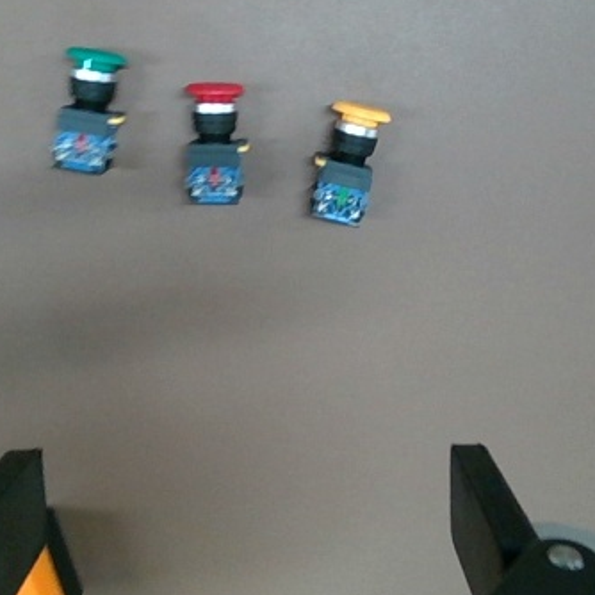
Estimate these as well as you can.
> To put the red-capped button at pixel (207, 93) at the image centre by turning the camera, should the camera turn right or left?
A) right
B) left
B)
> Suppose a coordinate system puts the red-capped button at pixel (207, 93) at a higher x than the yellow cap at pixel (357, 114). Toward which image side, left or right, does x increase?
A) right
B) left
B)
